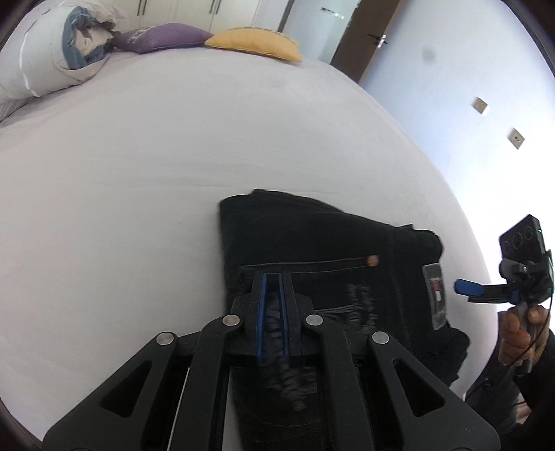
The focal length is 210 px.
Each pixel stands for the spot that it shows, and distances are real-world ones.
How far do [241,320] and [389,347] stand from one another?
5.6 cm

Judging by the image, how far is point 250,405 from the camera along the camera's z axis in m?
0.104

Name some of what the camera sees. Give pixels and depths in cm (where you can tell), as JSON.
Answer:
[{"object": "white bed sheet", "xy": [173, 156], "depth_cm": 23.4}, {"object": "wall", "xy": [451, 87]}, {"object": "rolled duvet", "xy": [59, 52]}, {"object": "purple cushion", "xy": [163, 36]}, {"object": "yellow cushion", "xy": [257, 43], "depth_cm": 69.2}, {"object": "grey patch label", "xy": [435, 295]}]

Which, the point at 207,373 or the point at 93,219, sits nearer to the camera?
the point at 207,373

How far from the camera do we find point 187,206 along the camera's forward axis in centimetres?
19.8

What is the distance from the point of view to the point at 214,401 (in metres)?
0.042

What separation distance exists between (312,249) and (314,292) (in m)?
0.035

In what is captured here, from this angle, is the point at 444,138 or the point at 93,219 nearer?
the point at 93,219

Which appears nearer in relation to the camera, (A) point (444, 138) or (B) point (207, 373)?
(B) point (207, 373)

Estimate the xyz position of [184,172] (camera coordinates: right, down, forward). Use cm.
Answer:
(-9.7, -6.1, 22.2)

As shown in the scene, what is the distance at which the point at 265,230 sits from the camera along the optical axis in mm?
173

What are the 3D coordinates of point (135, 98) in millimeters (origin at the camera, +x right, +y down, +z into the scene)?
(-273, -259, 312)

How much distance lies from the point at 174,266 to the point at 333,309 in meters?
0.127

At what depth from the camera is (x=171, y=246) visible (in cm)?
17.0

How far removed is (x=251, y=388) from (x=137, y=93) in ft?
1.681

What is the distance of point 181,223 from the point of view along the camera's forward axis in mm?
185

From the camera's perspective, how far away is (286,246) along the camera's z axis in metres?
0.165

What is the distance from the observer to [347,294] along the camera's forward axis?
0.153 m
